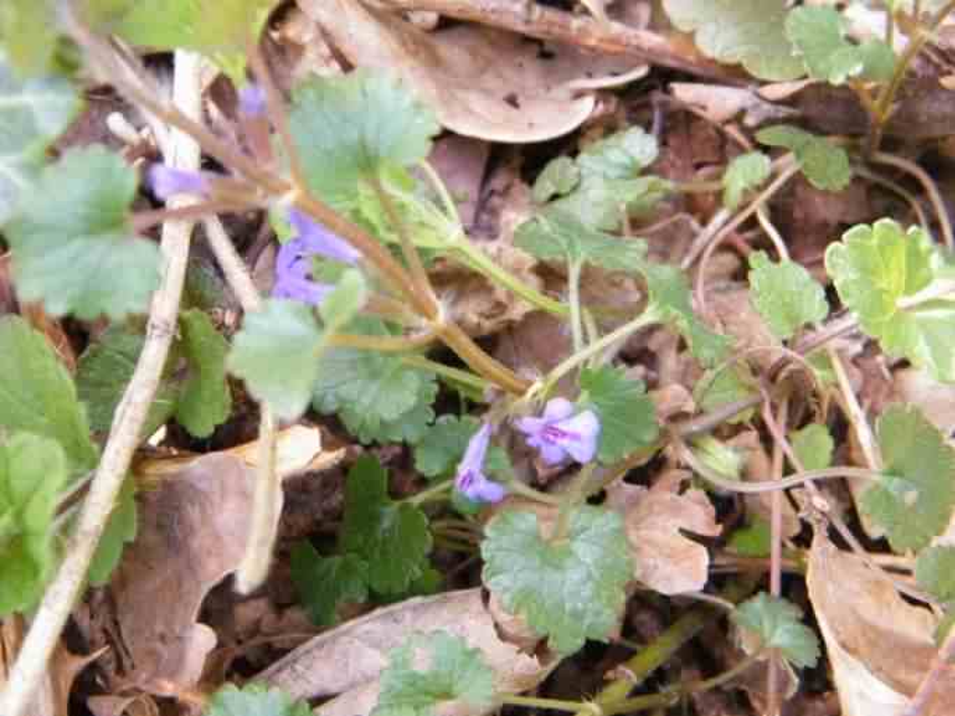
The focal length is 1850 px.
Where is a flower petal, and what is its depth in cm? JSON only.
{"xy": [321, 239], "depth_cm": 28.1}
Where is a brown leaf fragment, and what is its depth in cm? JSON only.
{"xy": [388, 631], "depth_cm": 33.1}
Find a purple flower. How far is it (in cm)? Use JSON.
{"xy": [561, 433], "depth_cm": 30.6}
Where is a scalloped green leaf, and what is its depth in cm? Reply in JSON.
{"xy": [560, 574], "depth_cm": 30.9}
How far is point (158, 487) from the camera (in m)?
0.322
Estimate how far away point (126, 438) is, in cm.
30.9
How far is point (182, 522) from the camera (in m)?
0.321
